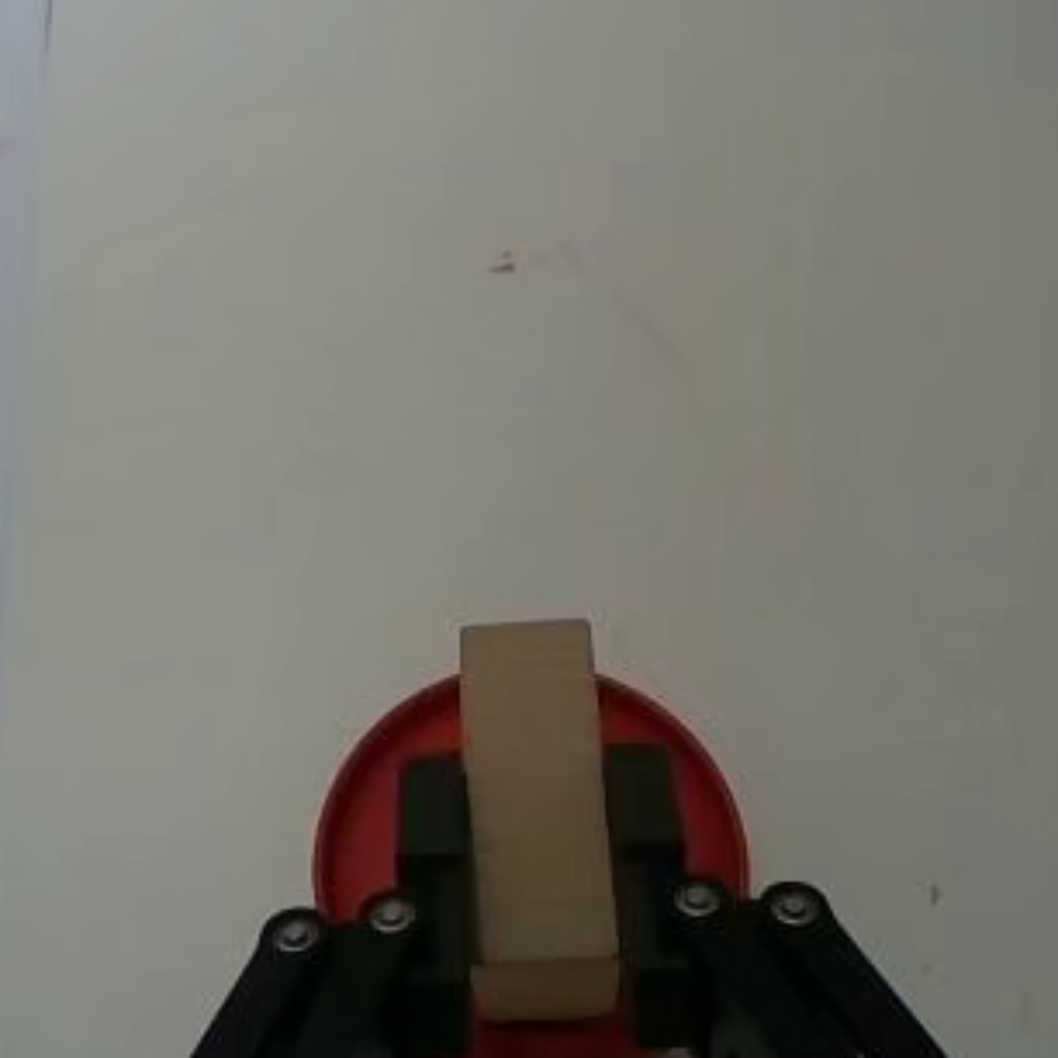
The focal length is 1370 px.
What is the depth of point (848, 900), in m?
0.212
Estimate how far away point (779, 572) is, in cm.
25.2
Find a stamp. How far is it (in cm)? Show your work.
Position in the image: (537, 790)
Edges: (471, 825), (606, 819)
Apparent size = sqrt((606 - 471)**2 + (825 - 819)**2) = 135 px
Actual size ~ 1.6 cm
Distance from the camera = focal length * actual size / apparent size = 1370 * 1.6 / 135 = 16.2 cm
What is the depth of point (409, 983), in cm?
14.4
